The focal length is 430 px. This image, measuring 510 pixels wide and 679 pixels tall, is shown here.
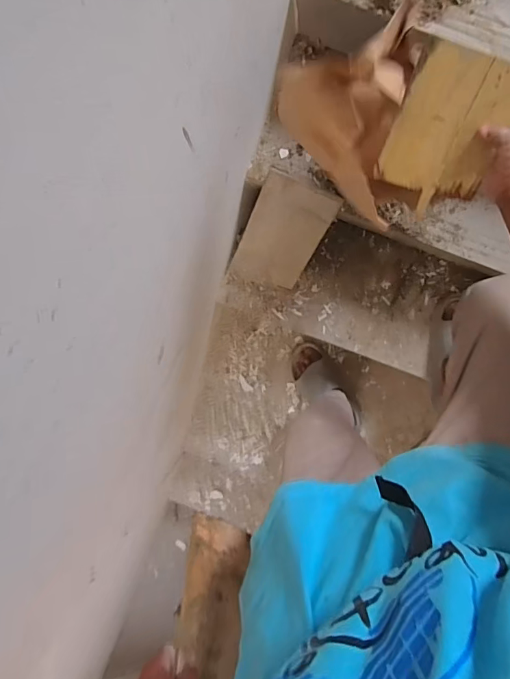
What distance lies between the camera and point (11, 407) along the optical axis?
368mm

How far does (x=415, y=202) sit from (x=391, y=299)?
43.3cm

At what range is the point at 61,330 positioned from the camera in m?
0.384

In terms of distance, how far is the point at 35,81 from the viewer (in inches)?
8.89

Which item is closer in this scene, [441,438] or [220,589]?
[441,438]

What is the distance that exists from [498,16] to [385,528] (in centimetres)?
68.6

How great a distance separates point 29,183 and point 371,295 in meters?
0.818

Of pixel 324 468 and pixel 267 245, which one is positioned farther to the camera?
pixel 267 245

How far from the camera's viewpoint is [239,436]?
1421mm

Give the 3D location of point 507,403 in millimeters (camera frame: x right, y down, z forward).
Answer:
(283, 68, 473)

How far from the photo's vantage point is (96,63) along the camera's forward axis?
0.263 m

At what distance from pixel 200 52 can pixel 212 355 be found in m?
0.882

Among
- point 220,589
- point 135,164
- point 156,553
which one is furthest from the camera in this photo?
point 156,553

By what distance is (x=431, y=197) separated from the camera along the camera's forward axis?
1.813ft

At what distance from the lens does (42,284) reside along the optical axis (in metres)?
0.329

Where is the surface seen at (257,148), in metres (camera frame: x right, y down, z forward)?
(0.005, -0.360, 0.766)

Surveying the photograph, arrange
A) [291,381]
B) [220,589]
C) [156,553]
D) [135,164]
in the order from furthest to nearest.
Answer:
[156,553] > [291,381] > [220,589] > [135,164]

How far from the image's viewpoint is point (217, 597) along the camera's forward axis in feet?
2.373

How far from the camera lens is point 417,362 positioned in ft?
3.256

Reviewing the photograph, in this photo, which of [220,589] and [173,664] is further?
[220,589]

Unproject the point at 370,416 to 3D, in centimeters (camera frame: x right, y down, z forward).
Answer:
(32.1, 19.9, 120.9)

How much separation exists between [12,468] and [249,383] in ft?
2.733

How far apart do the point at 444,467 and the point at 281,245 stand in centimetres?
58.1
